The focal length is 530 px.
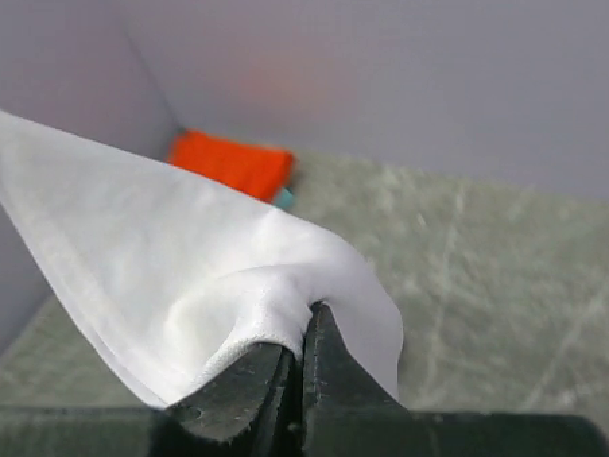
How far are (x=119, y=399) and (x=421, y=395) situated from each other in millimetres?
392

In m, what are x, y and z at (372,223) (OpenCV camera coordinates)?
(0.097, -0.007, 0.752)

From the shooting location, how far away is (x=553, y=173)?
67.2 centimetres

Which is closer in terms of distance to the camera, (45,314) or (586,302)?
(586,302)

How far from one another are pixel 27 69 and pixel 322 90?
43.9 cm

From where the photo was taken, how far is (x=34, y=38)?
802mm

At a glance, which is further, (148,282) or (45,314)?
(45,314)

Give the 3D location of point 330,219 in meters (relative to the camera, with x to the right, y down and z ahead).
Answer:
(0.039, -0.013, 0.782)

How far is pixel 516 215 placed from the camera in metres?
0.69

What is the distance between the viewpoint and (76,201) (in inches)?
9.98

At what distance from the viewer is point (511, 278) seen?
0.63 m

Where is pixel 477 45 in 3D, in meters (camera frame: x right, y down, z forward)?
(0.192, -0.203, 0.587)

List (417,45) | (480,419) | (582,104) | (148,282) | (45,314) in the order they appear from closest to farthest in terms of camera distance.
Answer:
(480,419) < (148,282) < (582,104) < (417,45) < (45,314)

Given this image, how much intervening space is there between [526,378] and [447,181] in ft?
1.01

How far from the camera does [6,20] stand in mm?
766

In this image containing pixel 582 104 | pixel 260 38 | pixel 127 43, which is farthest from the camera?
pixel 127 43

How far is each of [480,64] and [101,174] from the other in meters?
0.48

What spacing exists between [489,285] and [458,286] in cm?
3.7

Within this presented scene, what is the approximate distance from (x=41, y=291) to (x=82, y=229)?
0.72 m

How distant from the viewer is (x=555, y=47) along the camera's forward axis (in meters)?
0.54

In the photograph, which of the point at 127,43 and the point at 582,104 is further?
the point at 127,43

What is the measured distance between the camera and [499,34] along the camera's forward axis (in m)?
0.56

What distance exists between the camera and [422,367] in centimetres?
59.5
